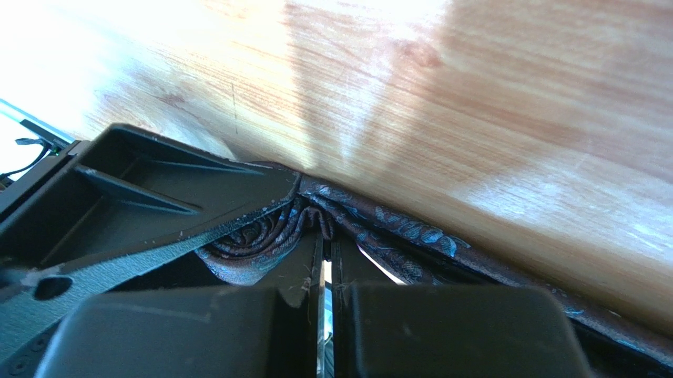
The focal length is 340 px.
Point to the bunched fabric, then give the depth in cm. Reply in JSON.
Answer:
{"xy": [260, 240], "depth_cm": 13.0}

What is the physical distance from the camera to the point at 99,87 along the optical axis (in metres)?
0.177

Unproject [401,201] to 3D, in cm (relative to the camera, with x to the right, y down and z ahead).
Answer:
(2.2, 0.4, 10.7)

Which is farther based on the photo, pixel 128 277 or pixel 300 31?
pixel 128 277

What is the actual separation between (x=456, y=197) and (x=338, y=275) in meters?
0.037

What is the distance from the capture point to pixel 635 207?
0.203ft

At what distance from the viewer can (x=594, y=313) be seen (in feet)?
0.304

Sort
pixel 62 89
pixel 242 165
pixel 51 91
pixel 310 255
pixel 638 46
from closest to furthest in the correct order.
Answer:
1. pixel 638 46
2. pixel 310 255
3. pixel 242 165
4. pixel 62 89
5. pixel 51 91

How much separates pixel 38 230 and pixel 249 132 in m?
0.078

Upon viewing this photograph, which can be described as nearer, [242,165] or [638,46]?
[638,46]

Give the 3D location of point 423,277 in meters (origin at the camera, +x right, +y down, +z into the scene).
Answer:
(0.029, 0.029, 0.108)

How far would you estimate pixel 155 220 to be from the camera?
0.398 ft

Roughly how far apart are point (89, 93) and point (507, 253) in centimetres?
23.2

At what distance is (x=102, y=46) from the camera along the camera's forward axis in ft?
0.426

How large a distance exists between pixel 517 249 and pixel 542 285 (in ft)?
0.049

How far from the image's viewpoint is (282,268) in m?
0.090

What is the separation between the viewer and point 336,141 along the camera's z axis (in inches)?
3.86

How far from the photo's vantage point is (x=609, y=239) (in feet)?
0.238
